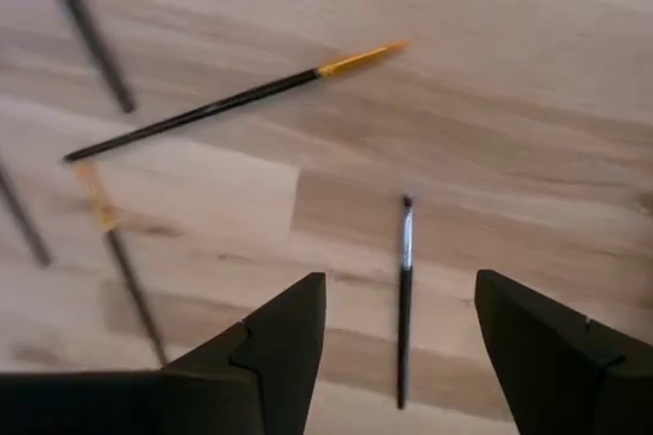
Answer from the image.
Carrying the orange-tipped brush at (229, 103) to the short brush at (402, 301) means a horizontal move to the right in the frame.
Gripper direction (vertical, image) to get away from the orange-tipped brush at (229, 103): down.
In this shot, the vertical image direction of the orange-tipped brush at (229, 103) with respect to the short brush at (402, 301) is up.
